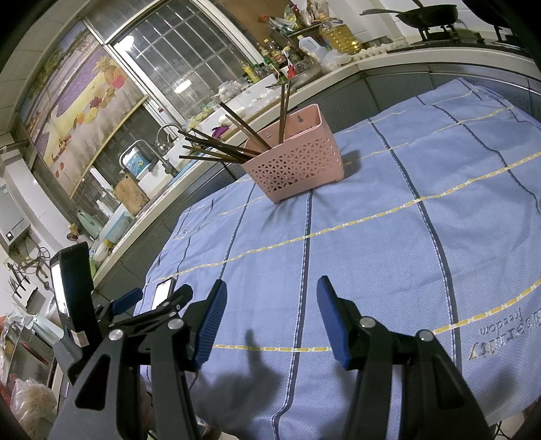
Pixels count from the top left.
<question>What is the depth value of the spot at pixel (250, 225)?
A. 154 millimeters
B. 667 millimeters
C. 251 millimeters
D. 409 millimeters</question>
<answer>D.</answer>
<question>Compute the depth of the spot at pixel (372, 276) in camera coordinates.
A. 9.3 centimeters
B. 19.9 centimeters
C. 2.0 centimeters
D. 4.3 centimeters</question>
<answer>B.</answer>
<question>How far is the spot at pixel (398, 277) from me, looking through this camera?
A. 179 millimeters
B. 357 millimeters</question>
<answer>A.</answer>
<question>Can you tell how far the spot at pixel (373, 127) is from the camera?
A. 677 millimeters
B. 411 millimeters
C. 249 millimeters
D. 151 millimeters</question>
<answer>B.</answer>
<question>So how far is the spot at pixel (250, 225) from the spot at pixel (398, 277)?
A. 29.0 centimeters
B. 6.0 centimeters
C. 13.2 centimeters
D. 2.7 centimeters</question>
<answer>A.</answer>
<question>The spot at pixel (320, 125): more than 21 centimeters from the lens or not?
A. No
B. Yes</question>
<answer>B.</answer>
